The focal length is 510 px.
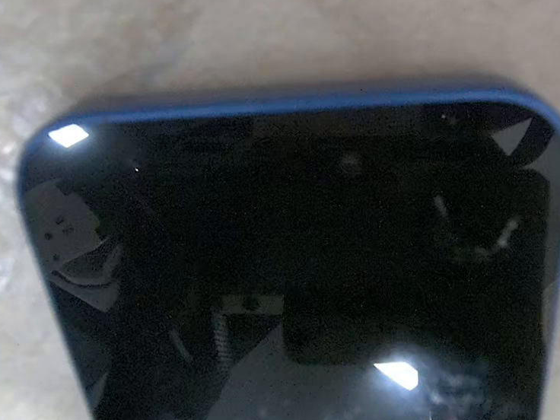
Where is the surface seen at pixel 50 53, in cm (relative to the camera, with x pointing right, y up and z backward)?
(-2.7, 1.8, -6.4)

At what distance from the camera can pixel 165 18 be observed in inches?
2.36

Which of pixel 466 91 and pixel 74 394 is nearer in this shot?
pixel 466 91

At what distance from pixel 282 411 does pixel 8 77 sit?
0.184 feet

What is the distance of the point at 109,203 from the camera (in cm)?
6.8

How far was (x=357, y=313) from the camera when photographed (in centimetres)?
7.0

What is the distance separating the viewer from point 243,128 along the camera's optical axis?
6.2cm

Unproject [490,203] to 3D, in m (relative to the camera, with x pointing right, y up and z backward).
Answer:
(0.027, 0.001, -0.062)

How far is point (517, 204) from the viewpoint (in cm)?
6.2

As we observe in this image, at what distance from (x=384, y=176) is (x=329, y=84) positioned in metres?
0.013

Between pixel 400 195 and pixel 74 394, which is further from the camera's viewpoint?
pixel 74 394

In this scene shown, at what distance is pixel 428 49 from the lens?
6.0cm

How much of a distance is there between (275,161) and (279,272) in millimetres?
15

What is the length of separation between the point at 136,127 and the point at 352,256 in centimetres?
3.1

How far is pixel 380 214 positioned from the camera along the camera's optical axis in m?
0.064

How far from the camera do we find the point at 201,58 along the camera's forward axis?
6.2 cm

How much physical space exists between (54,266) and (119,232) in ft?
0.035

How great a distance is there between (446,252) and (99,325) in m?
0.049

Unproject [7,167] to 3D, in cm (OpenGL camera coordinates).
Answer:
(-3.5, 0.5, -7.2)

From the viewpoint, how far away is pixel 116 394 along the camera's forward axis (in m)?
0.081
